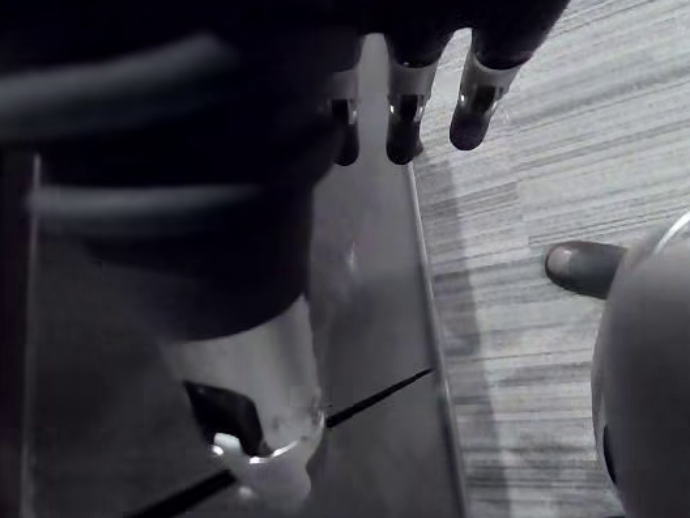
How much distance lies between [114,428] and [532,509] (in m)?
0.594

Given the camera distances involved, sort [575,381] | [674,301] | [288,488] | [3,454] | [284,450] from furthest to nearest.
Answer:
[575,381] > [674,301] > [288,488] > [284,450] > [3,454]

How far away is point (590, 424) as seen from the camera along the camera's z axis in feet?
1.634

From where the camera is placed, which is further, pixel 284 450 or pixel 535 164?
pixel 535 164

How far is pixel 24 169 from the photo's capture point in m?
0.070

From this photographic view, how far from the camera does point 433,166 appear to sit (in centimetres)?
63.2

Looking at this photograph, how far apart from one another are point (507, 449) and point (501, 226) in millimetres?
307

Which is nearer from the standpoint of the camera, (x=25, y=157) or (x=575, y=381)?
(x=25, y=157)

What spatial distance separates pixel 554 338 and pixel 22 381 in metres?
0.575

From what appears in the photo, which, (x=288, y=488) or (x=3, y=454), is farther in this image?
(x=288, y=488)

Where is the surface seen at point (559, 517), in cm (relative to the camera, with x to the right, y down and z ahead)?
(27.3, 32.7, 49.8)

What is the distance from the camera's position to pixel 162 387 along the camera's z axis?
0.096 metres

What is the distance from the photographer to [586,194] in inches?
21.03

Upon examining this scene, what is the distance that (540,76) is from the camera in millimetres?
579

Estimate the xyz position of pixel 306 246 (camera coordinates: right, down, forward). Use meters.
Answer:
(-0.007, -0.002, 0.072)

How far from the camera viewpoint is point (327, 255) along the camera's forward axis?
0.667ft

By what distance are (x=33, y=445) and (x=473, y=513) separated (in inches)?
23.98

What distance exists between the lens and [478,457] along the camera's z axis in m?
0.548

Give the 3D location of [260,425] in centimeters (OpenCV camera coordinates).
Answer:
(-1.7, 3.5, 8.2)

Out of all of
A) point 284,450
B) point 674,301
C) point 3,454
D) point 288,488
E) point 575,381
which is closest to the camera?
point 3,454

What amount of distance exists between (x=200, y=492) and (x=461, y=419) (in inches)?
21.05

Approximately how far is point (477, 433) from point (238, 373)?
0.570m

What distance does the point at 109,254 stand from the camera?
54 millimetres
